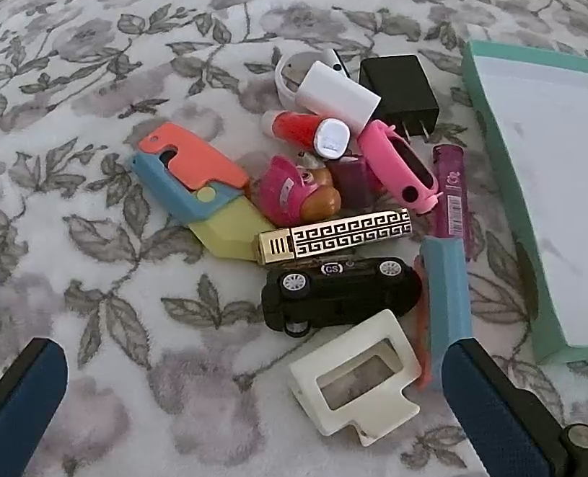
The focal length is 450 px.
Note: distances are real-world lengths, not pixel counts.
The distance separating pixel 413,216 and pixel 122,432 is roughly 20 centimetres.
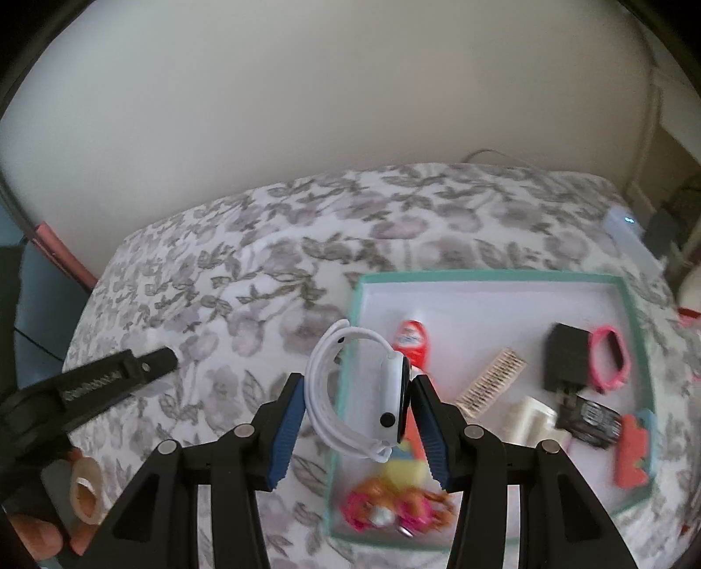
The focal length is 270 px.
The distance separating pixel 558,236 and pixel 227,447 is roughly 38 centimetres.
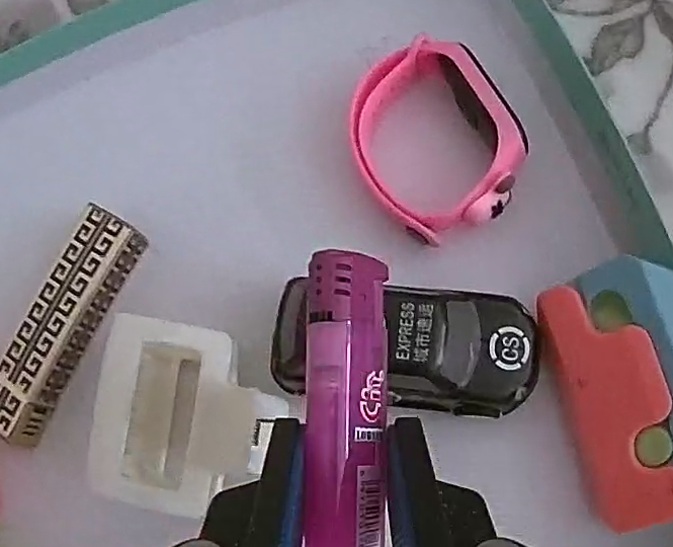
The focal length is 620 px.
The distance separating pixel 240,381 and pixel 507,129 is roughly 11 centimetres.
